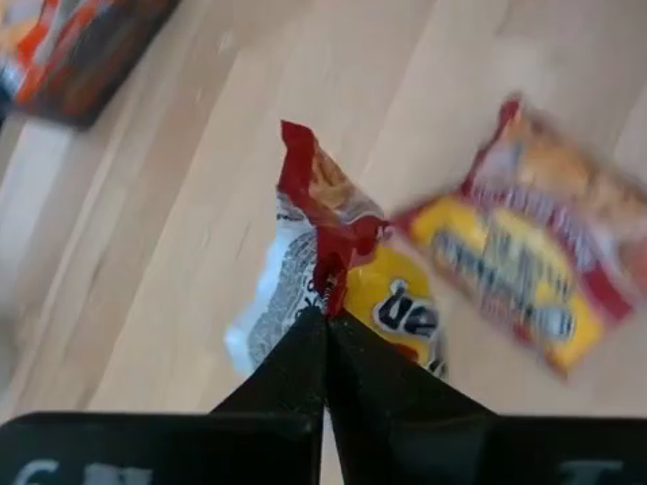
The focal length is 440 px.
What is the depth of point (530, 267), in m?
0.260
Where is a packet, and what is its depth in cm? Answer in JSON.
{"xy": [550, 237], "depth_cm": 26.1}
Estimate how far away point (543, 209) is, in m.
0.270
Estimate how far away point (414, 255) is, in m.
0.298
